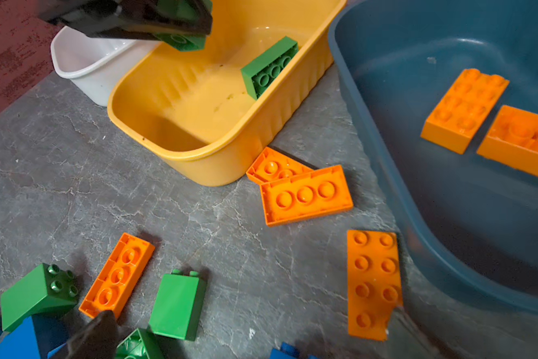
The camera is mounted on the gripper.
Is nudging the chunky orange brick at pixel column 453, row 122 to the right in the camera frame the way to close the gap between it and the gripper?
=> no
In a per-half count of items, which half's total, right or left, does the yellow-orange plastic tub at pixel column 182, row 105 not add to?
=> right
